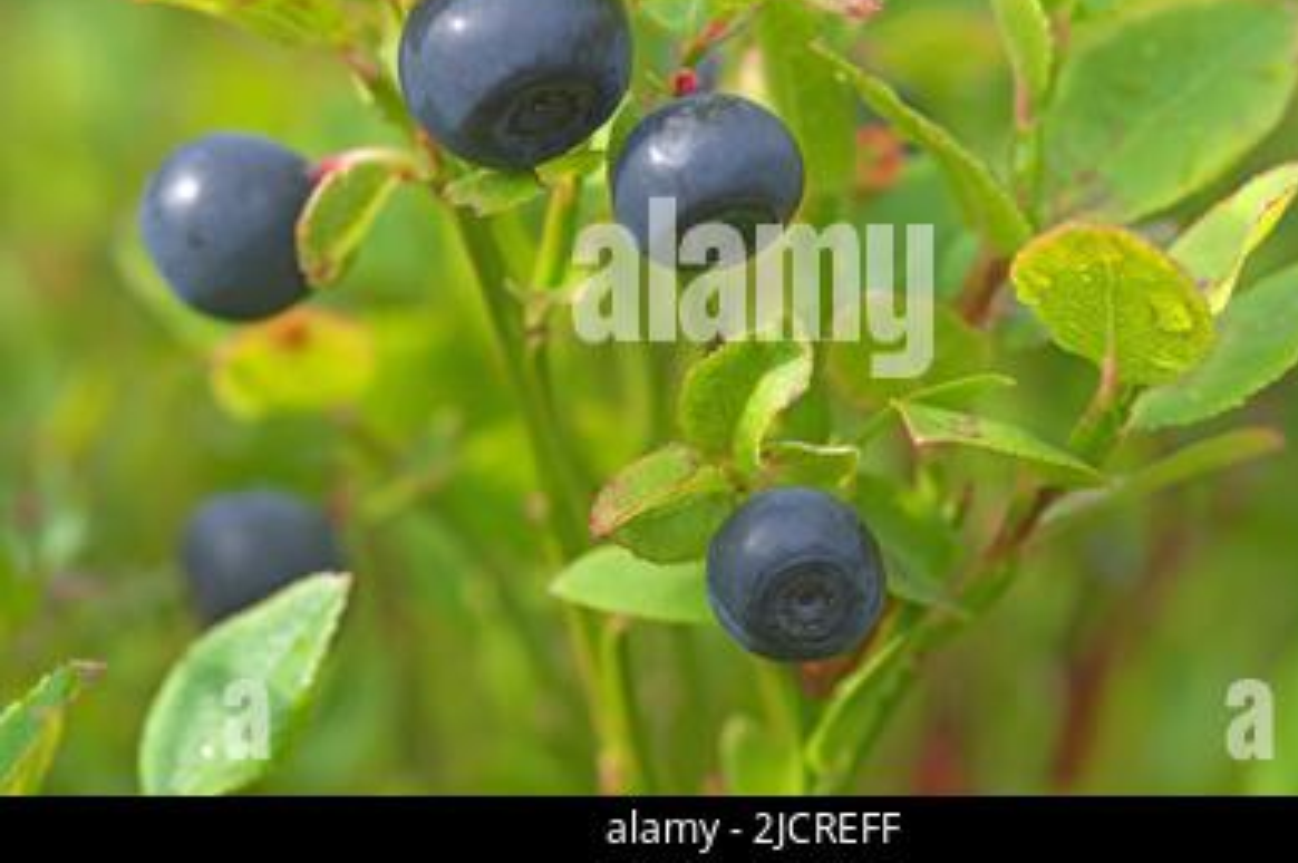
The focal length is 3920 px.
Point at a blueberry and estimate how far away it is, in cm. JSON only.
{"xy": [516, 55], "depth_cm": 12.8}
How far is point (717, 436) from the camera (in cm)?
13.6
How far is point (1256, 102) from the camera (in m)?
0.153
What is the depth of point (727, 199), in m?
0.130
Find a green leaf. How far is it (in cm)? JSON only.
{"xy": [1262, 336], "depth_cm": 14.3}
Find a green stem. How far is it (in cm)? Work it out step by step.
Position in the image: (557, 506)
Edge pixels: (476, 219), (630, 787)
Apparent size = sqrt((630 - 476)^2 + (787 - 219)^2) = 589 px
Physical size: about 2.3 cm
Depth = focal length * physical size / apparent size = 3920 * 2.3 / 589 = 15.3 cm
